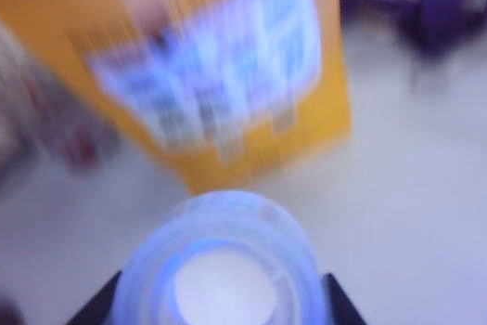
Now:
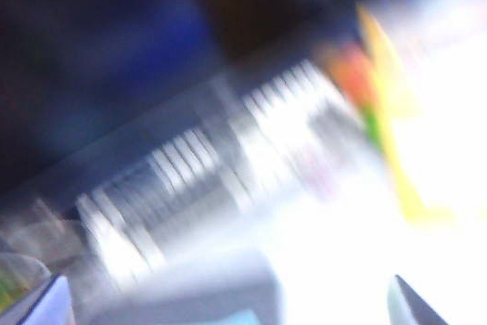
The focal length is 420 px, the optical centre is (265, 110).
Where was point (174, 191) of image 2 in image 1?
out of view
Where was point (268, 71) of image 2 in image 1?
out of view
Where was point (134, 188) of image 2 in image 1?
out of view
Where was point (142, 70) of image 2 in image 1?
out of view
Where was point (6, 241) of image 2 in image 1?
out of view
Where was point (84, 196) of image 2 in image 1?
out of view
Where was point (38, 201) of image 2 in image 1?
out of view
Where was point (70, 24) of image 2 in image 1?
out of view
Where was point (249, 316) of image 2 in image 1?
out of view
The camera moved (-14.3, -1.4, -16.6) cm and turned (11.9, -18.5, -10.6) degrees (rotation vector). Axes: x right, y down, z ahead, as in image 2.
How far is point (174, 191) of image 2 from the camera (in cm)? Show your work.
Same point in image 1: out of view, so can't triangulate
Estimated depth ≈ 64.3 cm
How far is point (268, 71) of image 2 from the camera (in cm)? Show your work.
Same point in image 1: out of view, so can't triangulate
Estimated depth ≈ 56.9 cm
